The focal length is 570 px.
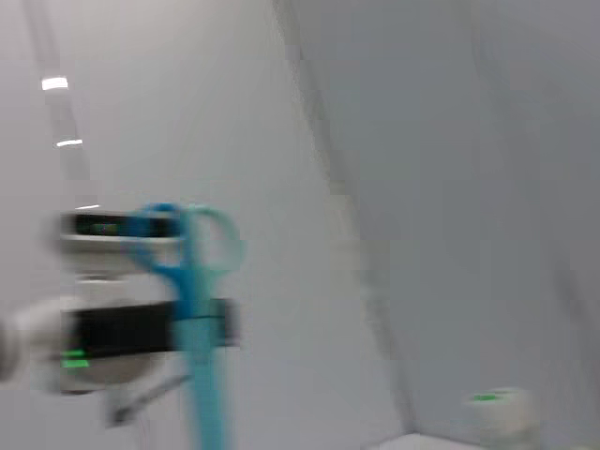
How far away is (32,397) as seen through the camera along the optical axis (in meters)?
0.750

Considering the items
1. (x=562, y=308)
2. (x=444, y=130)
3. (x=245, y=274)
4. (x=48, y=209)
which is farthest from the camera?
(x=245, y=274)

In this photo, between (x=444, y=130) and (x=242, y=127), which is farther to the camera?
(x=242, y=127)

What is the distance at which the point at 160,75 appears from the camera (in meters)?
0.907

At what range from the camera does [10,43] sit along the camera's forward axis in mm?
826

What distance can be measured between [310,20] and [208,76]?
191mm

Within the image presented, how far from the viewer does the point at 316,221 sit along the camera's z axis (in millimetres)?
962

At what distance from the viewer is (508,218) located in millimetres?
620

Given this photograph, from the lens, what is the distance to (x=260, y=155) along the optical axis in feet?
3.107

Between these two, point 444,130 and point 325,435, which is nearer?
point 444,130

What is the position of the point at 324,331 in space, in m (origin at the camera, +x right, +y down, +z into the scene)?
(0.030, 0.171, 0.925)

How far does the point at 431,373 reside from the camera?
807 millimetres

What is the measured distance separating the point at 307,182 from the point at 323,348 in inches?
10.99

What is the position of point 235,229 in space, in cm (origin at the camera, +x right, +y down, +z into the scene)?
(-11.1, 0.5, 89.4)

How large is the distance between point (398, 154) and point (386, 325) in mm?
279

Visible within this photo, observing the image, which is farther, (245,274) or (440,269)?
(245,274)

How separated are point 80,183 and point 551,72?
0.631 meters

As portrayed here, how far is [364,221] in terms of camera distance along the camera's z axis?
0.875 meters

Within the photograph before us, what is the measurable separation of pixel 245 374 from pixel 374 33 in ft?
1.719

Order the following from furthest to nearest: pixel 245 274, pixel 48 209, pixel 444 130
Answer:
pixel 245 274 → pixel 48 209 → pixel 444 130

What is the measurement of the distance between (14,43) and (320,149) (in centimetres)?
48.0

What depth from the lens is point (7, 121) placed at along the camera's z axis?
2.625 ft

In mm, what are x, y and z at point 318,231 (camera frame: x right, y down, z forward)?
(20, 8, 959)
